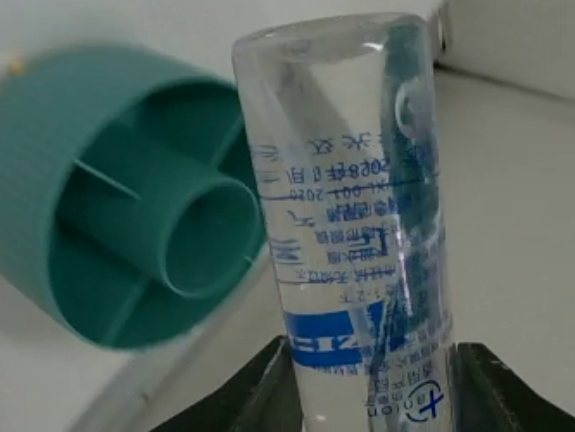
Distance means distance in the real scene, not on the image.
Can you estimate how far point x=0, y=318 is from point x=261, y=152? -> About 35.4 centimetres
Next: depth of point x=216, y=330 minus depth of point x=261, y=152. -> About 51.6 centimetres
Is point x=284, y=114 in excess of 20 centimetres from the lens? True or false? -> False
